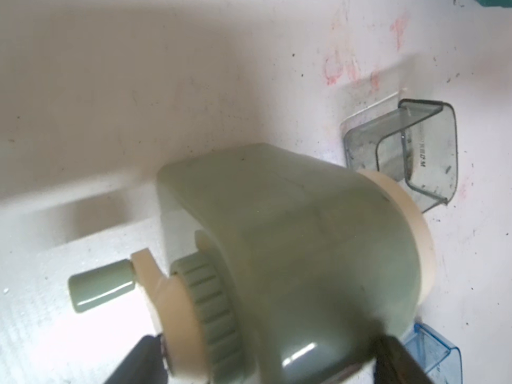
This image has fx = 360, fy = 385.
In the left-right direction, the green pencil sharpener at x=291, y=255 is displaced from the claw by 0.5 cm right.
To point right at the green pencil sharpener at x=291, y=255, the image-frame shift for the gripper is up.
